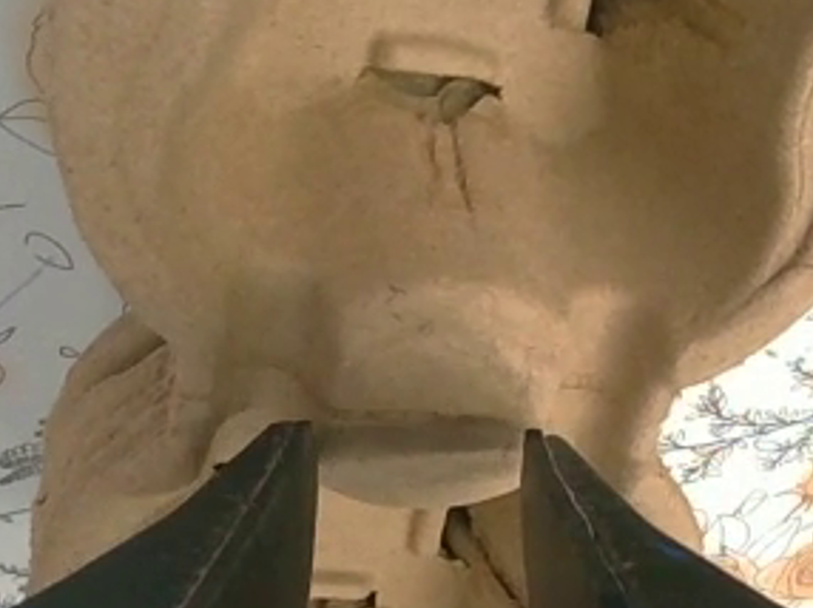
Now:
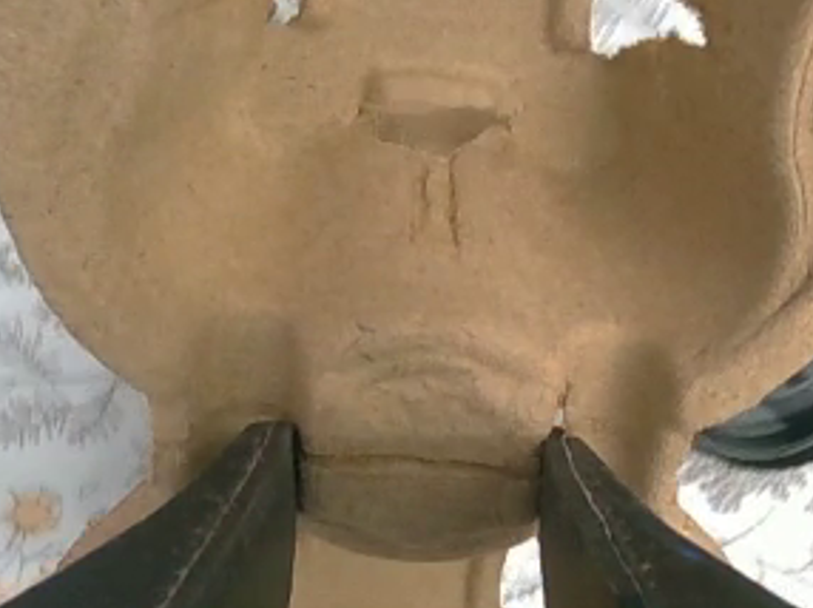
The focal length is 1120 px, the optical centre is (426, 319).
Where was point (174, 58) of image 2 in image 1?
moved
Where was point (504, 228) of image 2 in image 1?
moved
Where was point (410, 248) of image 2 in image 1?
moved
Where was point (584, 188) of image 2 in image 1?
moved
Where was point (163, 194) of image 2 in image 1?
moved
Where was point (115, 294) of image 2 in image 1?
moved
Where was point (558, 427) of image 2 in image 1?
moved
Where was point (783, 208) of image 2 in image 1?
moved
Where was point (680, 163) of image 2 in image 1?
moved
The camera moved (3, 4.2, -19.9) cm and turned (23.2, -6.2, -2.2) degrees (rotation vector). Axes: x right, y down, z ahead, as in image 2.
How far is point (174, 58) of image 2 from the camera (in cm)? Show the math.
In image 1: it moved, so can't triangulate
Depth by eye ≈ 13.3 cm
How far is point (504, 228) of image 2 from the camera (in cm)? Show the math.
In image 1: it moved, so can't triangulate
Depth by eye ≈ 15.1 cm
